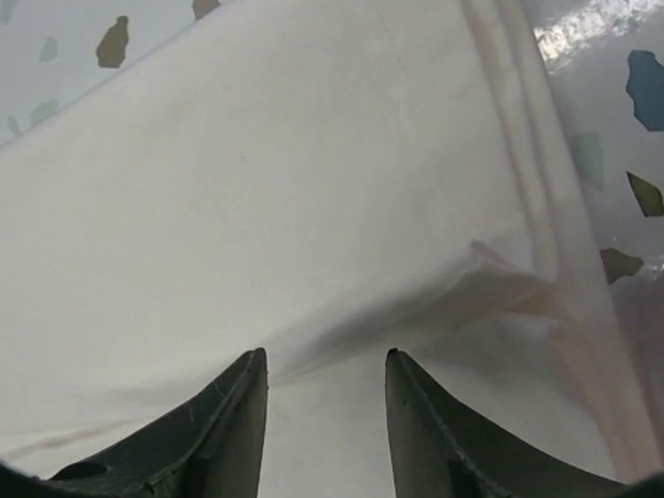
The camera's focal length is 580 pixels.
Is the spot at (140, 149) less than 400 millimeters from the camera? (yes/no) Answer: Yes
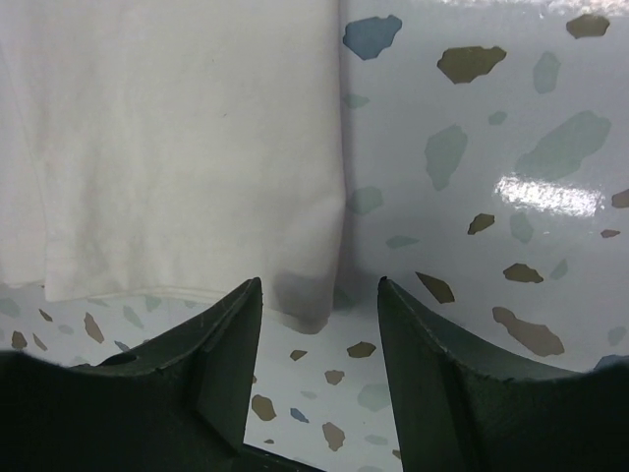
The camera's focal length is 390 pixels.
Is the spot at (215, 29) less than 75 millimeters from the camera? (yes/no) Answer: No
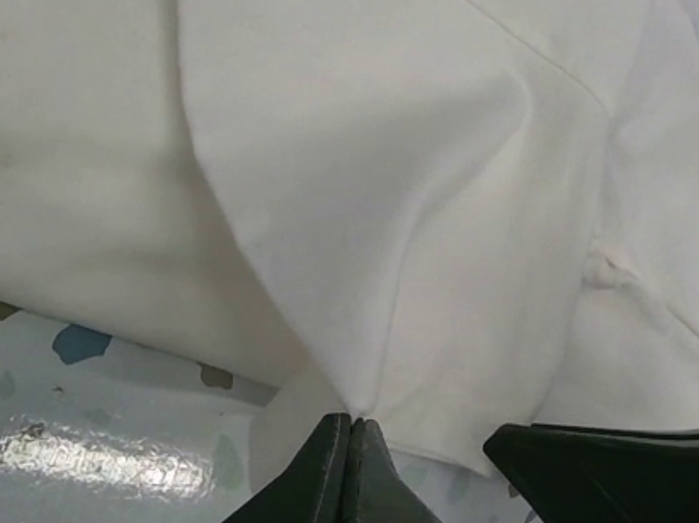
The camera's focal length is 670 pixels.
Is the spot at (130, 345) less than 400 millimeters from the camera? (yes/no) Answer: Yes
